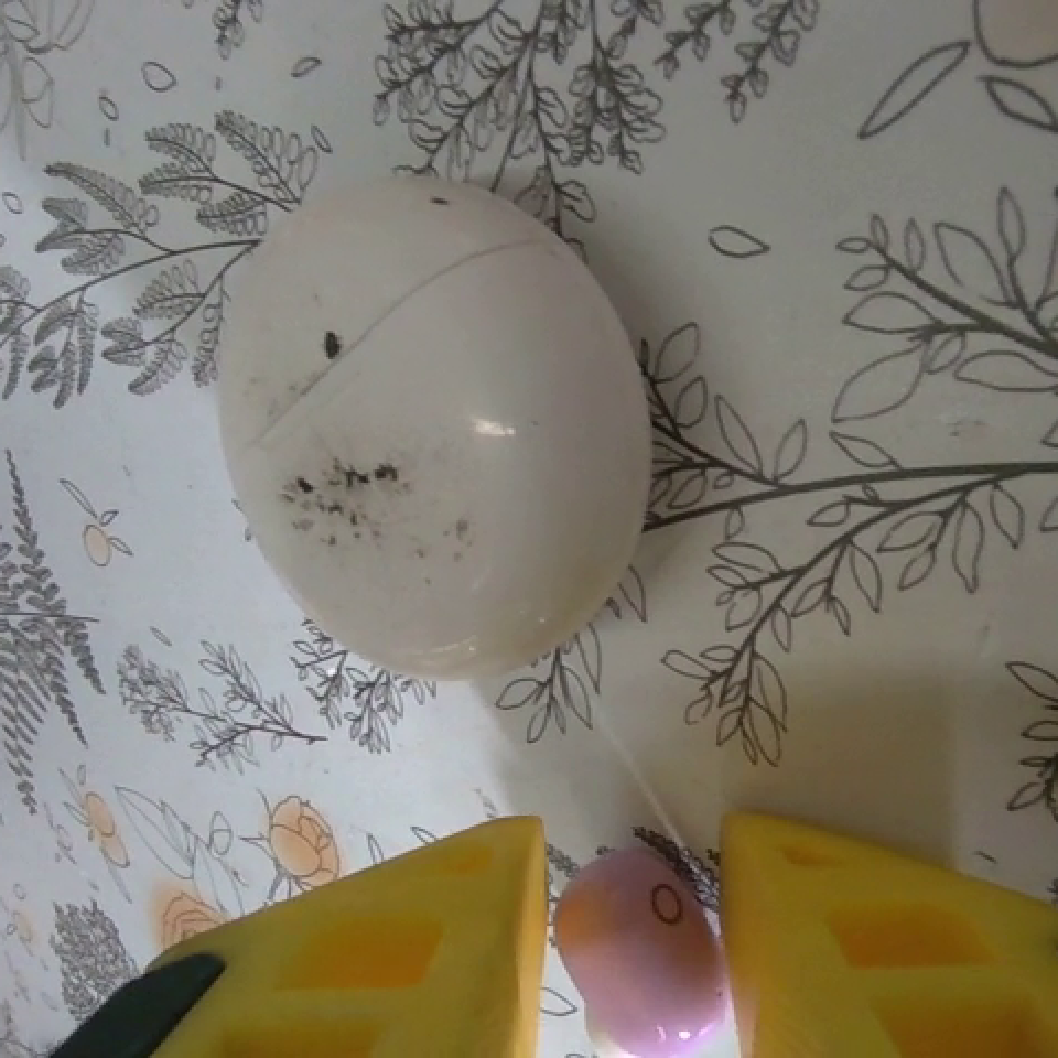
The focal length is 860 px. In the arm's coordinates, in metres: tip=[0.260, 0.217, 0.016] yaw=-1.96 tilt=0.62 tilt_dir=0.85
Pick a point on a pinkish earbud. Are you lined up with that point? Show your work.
Pinkish earbud: at (638, 953)
Where the gripper would land, going straight down: (636, 856)
Offset right in the picture ≈ 0.004 m
Offset up in the picture ≈ -0.007 m
Picture right, in the arm's axes = (cos(yaw), sin(yaw)) = (cos(-1.96), sin(-1.96)) = (-0.379, -0.925)
Picture up, in the arm's axes = (-sin(yaw), cos(yaw)) = (0.925, -0.379)
Move = offset right · picture right + offset up · picture up = 0.004 · (-0.379, -0.925) + (-0.007) · (0.925, -0.379) = (-0.008, -0.001) m
Goal = tip + move = (0.260, 0.217) + (-0.008, -0.001) = (0.252, 0.216) m
Distance to move = √((-0.008)² + (-0.001)²) = 0.008 m
Lined up (within 0.02 m)? 0.008 < 0.02, so yes
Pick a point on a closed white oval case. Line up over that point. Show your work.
Closed white oval case: at (433, 419)
Where the gripper would land, going straight down: (636, 856)
Offset right in the picture ≈ -0.008 m
Offset up in the picture ≈ 0.049 m
Picture right, in the arm's axes = (cos(yaw), sin(yaw)) = (cos(-1.96), sin(-1.96)) = (-0.379, -0.925)
Picture up, in the arm's axes = (-sin(yaw), cos(yaw)) = (0.925, -0.379)
Move = offset right · picture right + offset up · picture up = -0.008 · (-0.379, -0.925) + 0.049 · (0.925, -0.379) = (0.048, -0.011) m
Goal = tip + move = (0.260, 0.217) + (0.048, -0.011) = (0.308, 0.206) m
Distance to move = √(0.048² + (-0.011)²) = 0.049 m
Lined up already (within 0.02 m)? 0.049 ≥ 0.02, so no
